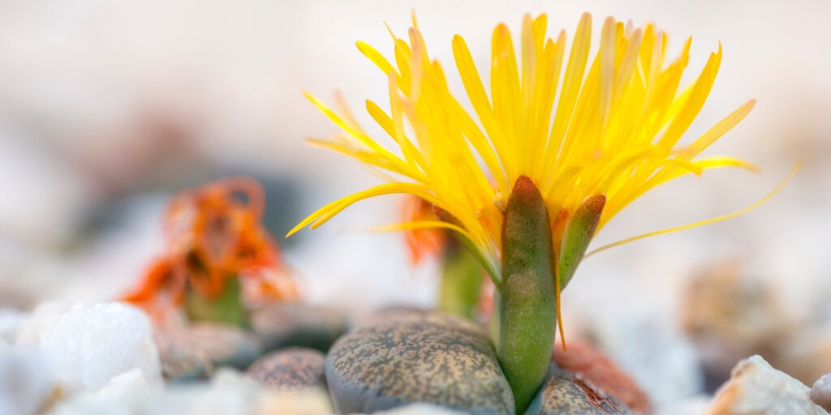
### Quick check: width of the out-of-focus stone seen at (731, 318)?
0.012 m

### How wide is the dried orange flower seen at (215, 247), so I know how far to open the claw?
0.015 m

### Of the out-of-focus stone seen at (731, 318) and the yellow flower seen at (531, 126), which has the smaller depth?
(A) the yellow flower
(B) the out-of-focus stone
A

